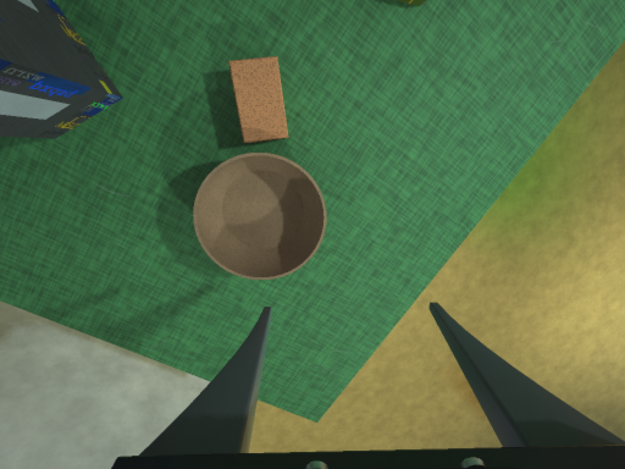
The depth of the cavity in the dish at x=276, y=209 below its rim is 1.2 in.
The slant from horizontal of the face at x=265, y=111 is 0°.
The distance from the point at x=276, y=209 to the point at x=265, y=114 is 2.8 in.
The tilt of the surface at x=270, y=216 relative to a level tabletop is 0°.
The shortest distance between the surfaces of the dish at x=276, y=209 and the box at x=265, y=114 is 0.3 in.
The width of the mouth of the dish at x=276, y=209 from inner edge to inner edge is 3.5 in.
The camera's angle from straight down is 19°.
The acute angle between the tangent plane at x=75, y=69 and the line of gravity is 0°.
